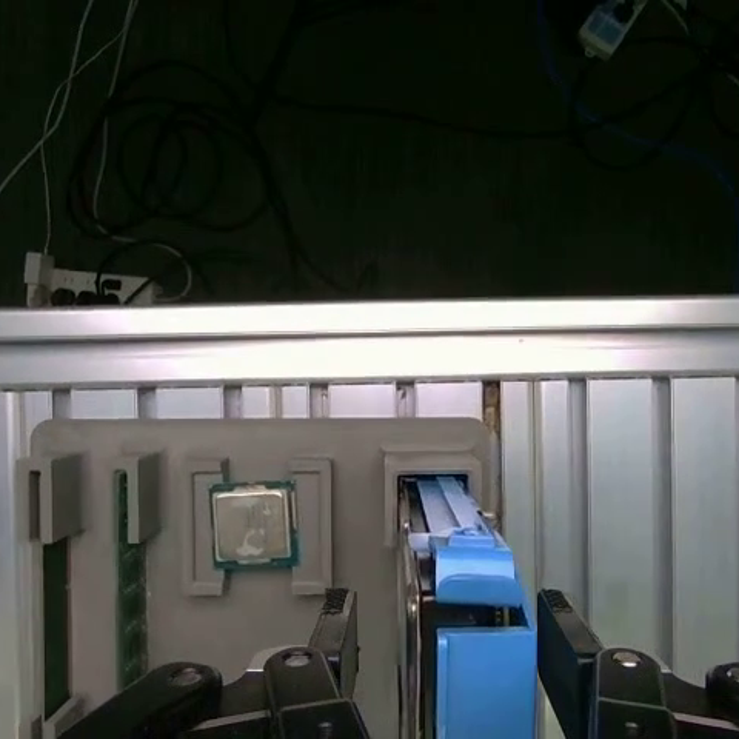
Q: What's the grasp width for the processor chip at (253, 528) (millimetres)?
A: 36 millimetres
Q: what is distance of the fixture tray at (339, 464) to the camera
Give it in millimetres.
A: 274 millimetres
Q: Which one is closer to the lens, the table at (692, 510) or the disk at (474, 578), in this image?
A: The disk
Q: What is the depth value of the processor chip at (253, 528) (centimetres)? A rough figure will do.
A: 26 centimetres
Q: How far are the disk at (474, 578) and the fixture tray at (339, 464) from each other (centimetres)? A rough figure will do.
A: 15 centimetres
